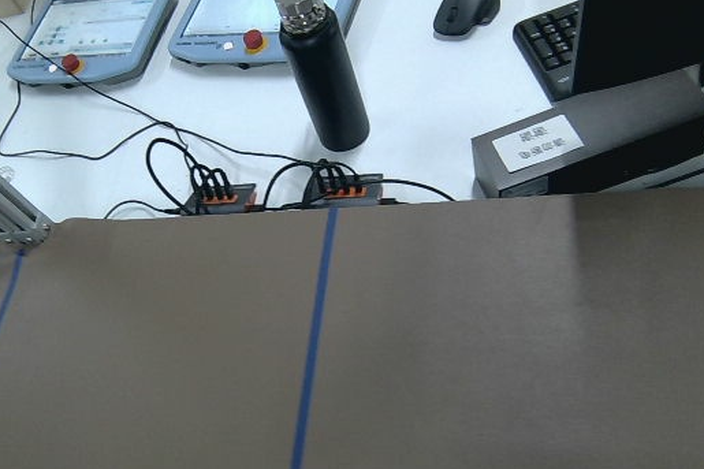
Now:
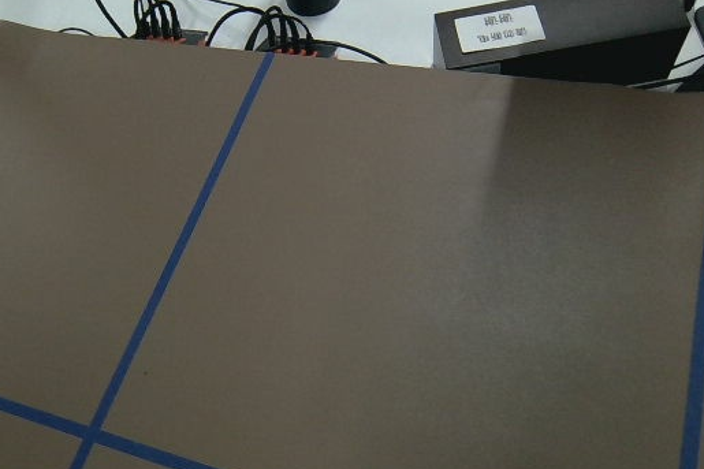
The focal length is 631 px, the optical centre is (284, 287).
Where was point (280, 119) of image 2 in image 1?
[362, 272]
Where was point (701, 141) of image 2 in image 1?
out of view
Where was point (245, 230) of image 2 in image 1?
[358, 388]
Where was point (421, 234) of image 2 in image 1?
[528, 365]
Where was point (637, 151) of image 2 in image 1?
out of view
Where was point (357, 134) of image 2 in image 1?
[439, 275]
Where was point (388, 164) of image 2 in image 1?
[477, 300]
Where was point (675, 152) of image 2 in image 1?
out of view
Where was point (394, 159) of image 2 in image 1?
[481, 294]
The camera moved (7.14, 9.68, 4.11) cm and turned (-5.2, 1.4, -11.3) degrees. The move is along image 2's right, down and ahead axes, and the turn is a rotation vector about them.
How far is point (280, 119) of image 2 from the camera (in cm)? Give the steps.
Match in image 1: (362, 272)
Lens distortion: small
Without the rotation = (362, 272) rotated by (5.2, -1.4, 11.3) degrees = (354, 229)
Disparity in y = 229 - 119 = 110 px
Pixels from centre = 229 - 287 = -58 px
Depth = (focal length * move down - pixels from centre * move ahead) / disparity = (631 * 9.68 - (-58) * 4.11) / 110 = (6108.08 - (-238.38)) / 110 = 6346.46 / 110 = 57.7 cm
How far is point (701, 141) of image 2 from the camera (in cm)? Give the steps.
Match in image 1: out of view, so can't triangulate
Estimated depth ≈ 49.1 cm
